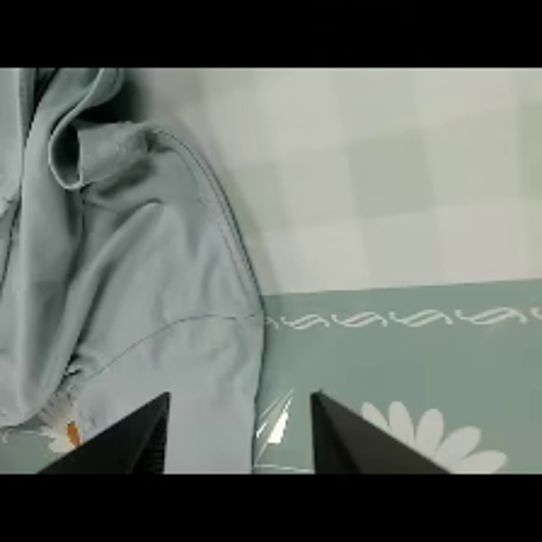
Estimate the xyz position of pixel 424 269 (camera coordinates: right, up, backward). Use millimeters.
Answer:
(101, 17, -295)

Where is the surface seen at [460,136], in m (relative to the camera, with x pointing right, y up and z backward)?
(0.105, 0.077, -0.259)

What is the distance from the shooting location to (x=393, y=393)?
33.8 cm

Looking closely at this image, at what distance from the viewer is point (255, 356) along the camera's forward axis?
1.246 ft

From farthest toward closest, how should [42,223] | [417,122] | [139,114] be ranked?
[42,223]
[139,114]
[417,122]

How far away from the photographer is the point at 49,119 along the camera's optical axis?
375mm

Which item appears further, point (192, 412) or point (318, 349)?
point (192, 412)

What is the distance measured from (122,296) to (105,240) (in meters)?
0.045

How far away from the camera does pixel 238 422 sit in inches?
16.27

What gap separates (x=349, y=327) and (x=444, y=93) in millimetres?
139

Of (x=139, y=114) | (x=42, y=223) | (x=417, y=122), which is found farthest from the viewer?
(x=42, y=223)

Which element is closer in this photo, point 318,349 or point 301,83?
point 301,83

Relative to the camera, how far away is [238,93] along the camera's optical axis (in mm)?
304

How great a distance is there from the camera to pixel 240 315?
37.0cm

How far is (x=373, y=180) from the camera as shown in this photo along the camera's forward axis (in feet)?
0.945

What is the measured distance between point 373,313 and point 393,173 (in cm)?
8.2

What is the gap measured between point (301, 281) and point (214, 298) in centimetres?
6.7

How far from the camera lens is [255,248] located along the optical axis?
343 millimetres

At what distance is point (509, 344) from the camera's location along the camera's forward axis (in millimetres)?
290

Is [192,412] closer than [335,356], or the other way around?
[335,356]

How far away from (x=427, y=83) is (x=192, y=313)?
0.210m

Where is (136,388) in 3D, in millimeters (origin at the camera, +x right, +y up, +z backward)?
(-81, -72, -458)

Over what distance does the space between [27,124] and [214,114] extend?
0.151m
